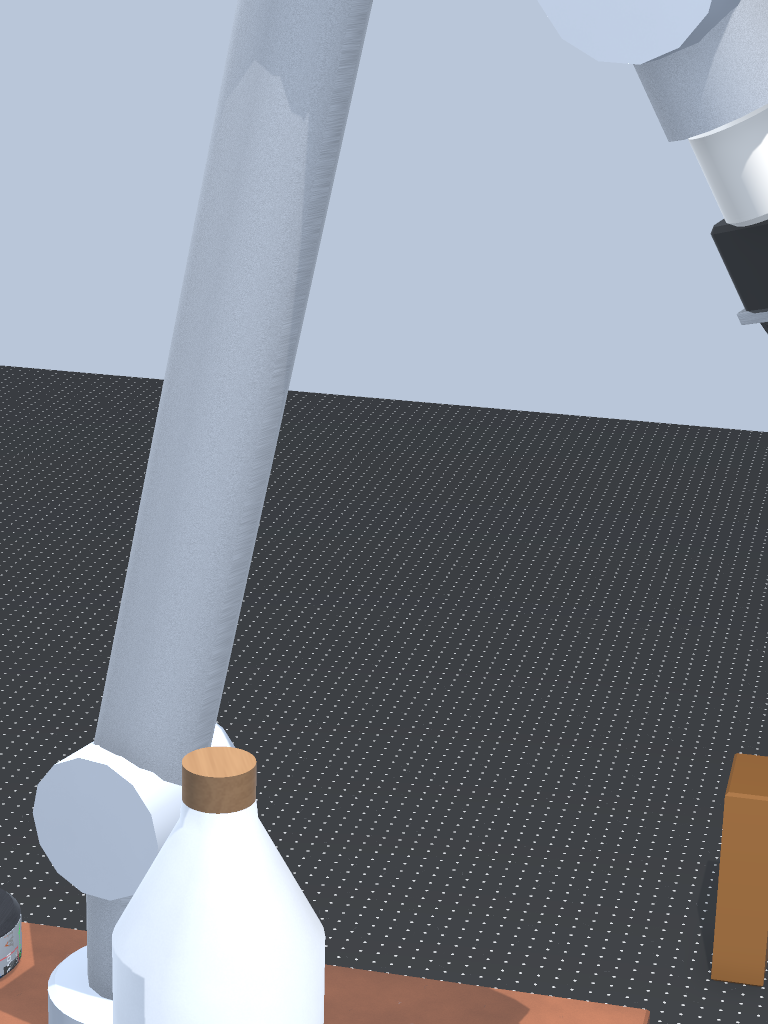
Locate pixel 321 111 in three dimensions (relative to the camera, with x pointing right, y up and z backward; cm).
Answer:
(-2.9, 18.9, -110.7)

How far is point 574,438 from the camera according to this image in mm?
5482

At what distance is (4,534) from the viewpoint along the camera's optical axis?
4.74 m

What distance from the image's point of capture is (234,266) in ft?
3.72

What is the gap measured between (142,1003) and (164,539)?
0.32 metres

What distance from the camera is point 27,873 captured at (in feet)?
10.96

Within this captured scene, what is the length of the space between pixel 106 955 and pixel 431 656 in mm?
2878

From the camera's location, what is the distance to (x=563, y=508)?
4981mm

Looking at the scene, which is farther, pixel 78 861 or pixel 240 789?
pixel 78 861

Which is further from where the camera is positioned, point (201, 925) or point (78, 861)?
point (78, 861)

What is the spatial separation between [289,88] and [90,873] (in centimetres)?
44.3

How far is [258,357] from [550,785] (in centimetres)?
257.7

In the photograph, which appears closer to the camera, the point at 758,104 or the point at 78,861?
the point at 758,104

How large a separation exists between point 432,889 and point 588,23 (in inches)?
97.95

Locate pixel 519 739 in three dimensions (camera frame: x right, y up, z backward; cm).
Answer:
(22.1, -37.1, -382.7)

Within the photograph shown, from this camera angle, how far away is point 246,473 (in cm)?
118.4

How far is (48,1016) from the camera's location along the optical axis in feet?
4.34

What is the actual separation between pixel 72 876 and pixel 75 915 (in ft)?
6.56

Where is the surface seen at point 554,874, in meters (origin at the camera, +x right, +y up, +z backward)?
(0.245, -0.522, -3.375)

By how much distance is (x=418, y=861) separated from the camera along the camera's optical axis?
134.02 inches

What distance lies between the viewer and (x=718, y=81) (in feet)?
3.12
